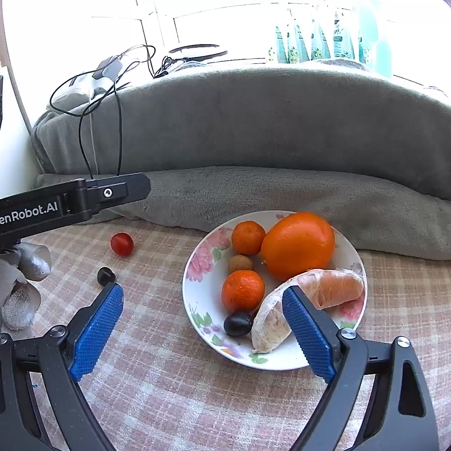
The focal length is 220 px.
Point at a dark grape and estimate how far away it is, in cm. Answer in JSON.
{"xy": [105, 275], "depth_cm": 25.2}
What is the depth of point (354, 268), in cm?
17.6
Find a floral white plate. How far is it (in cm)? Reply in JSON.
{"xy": [349, 251], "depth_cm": 18.9}
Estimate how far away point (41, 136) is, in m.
0.352
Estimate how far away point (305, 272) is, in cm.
17.5
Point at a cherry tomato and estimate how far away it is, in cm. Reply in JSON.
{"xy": [121, 243], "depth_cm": 28.2}
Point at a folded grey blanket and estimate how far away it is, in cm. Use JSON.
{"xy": [272, 144], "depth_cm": 23.6}
